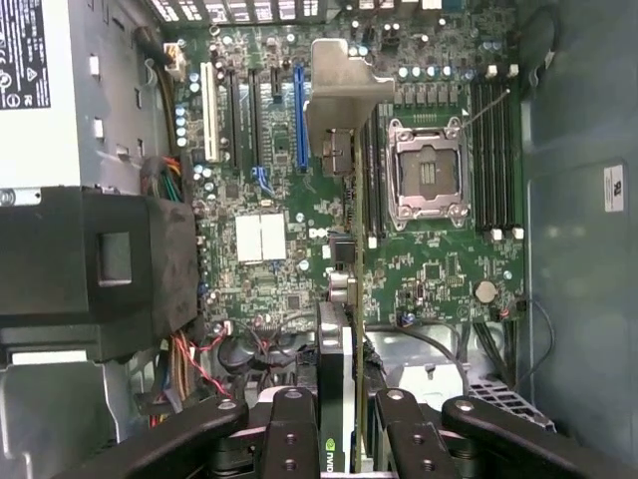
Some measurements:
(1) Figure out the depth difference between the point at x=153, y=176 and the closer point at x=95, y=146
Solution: Roughly 5.7 centimeters
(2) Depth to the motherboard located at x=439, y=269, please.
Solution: Roughly 37.1 centimeters
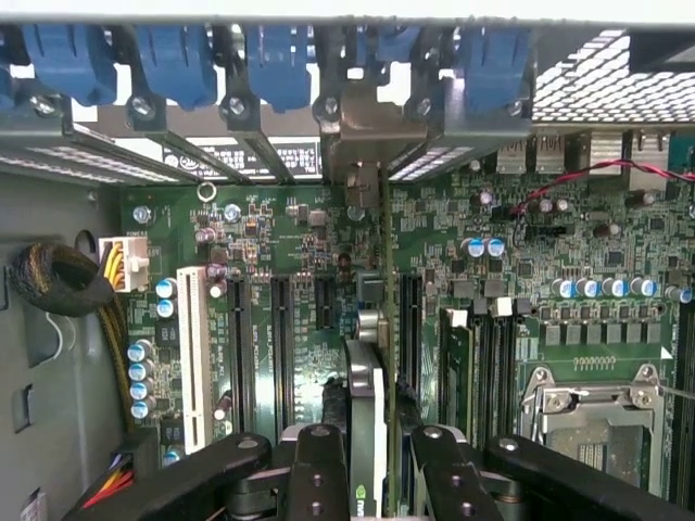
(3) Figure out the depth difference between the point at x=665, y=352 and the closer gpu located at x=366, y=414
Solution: Roughly 8.7 centimeters
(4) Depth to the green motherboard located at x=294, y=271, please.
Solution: Roughly 20.5 centimeters
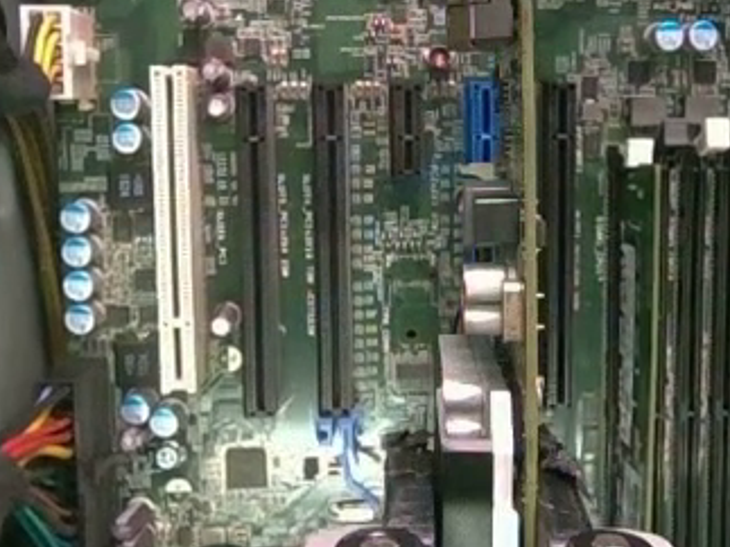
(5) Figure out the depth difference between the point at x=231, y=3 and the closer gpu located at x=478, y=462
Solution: Roughly 10.9 centimeters
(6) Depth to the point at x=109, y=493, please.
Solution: Roughly 25.1 centimeters
